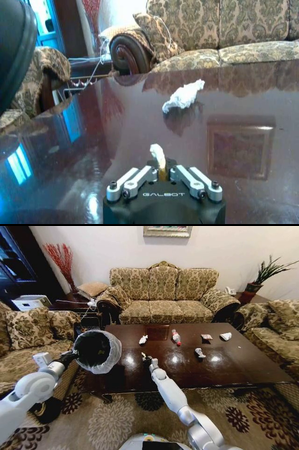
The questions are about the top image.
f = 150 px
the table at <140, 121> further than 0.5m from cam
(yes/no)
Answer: No
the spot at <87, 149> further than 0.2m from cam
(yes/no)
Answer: Yes
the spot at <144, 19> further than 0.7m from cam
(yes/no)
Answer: Yes
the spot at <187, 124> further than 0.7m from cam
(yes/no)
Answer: No
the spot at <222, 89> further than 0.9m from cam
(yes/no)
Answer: No
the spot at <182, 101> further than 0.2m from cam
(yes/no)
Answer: Yes
